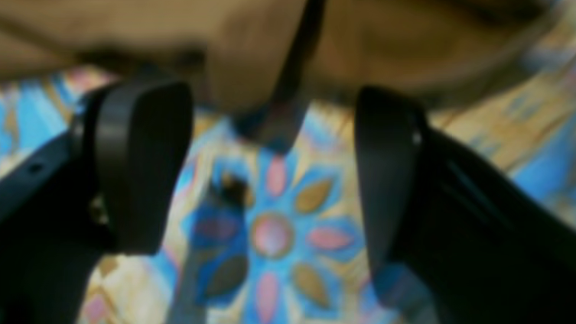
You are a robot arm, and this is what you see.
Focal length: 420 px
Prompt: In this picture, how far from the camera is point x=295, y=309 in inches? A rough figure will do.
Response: roughly 6 inches

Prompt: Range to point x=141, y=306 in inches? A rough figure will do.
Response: roughly 6 inches

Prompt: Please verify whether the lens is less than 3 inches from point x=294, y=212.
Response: no

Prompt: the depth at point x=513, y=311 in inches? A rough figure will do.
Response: roughly 3 inches

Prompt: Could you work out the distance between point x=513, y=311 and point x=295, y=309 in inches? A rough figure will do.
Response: roughly 4 inches

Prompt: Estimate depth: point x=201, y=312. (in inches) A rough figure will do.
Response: roughly 6 inches

